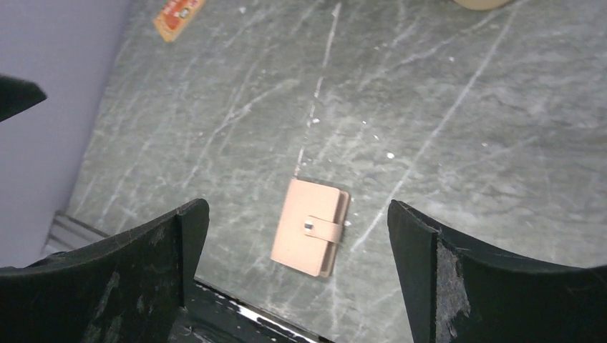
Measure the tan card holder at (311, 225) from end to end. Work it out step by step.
Real span ≈ 10.3 cm
Edges: (299, 269), (321, 185)
Span in the image = √((321 - 299)² + (269 - 185)²) = 87 px
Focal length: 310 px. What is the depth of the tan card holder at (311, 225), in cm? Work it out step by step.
Depth = focal length × real span / span in the image = 310 × 10.3 / 87 = 36.7 cm
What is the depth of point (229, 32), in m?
0.53
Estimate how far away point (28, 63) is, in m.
0.56
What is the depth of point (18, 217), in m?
0.59
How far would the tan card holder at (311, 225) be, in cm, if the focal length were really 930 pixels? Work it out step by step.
Depth = focal length × real span / span in the image = 930 × 10.3 / 87 = 110.1 cm
